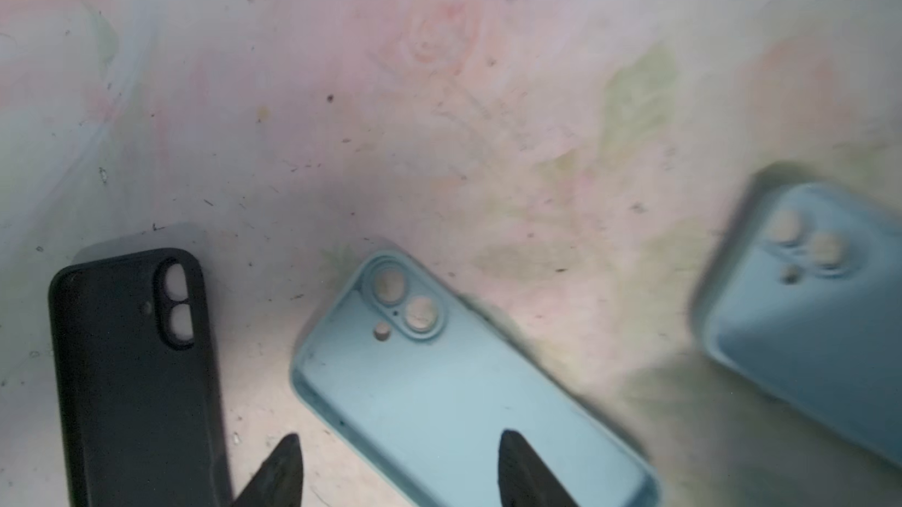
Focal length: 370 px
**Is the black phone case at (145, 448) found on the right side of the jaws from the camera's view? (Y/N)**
N

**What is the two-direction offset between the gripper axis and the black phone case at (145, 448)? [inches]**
left 4.5; down 2.7

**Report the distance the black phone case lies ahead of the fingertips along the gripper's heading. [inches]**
2.0

